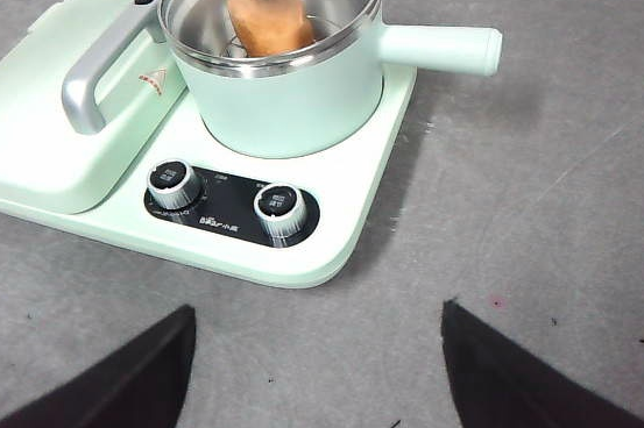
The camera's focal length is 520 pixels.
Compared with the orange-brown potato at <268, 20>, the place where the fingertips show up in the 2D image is lower.
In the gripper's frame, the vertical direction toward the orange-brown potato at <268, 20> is up.
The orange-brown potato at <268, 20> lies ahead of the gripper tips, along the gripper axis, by 11.2 in.
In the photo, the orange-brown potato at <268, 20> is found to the left of the gripper.
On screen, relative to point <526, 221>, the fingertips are lower.
